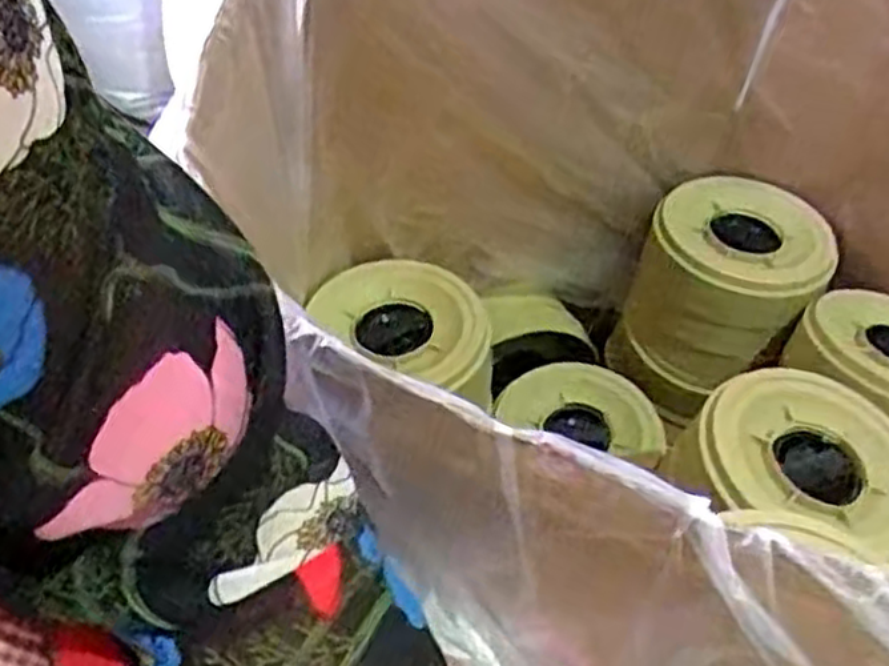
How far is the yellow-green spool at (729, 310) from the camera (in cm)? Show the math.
Edges: (794, 194), (618, 373)
Actual span ≈ 24.3 cm
Apparent span = √((794 − 618)² + (373 − 194)²) = 251 px
Focal length ≈ 930 px
Depth = focal length × actual span ÷ apparent span = 930 × 24.3 ÷ 251 = 90.0 cm
